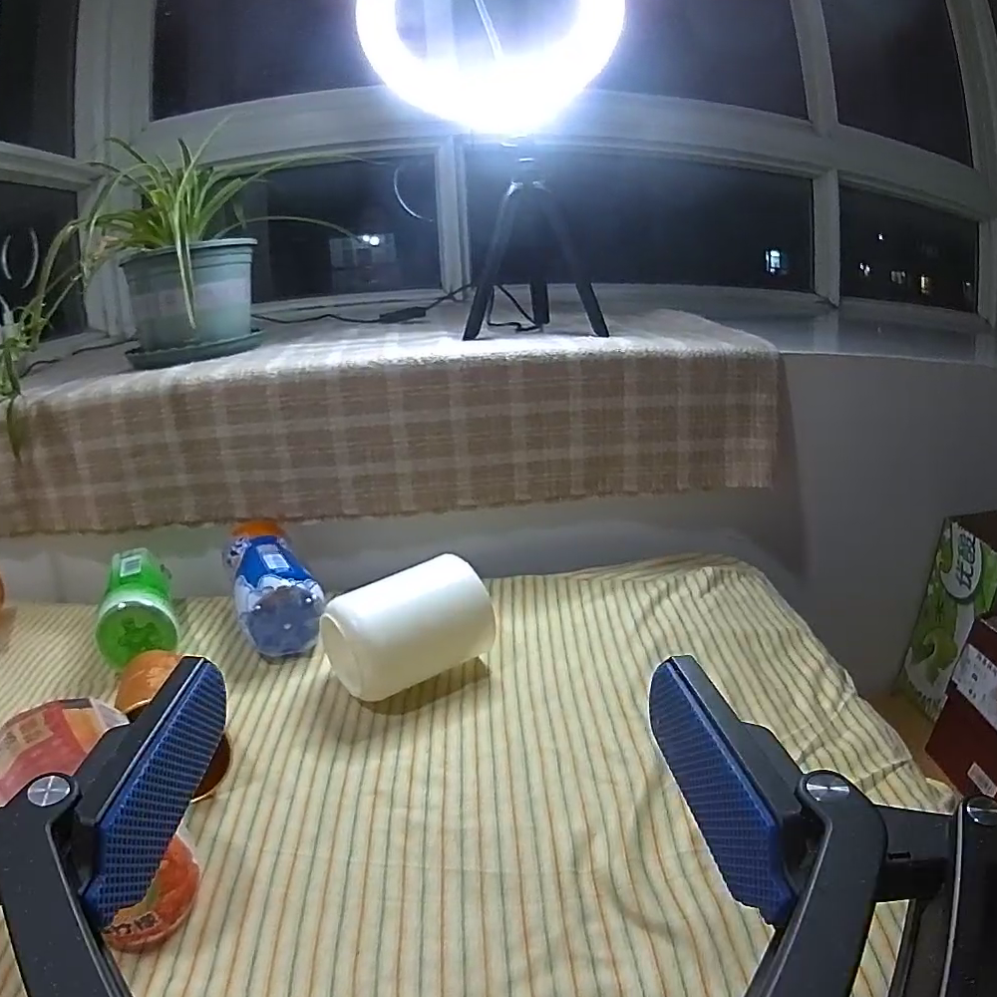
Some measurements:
the white cup est. width	71 mm
the white cup measured length	112 mm
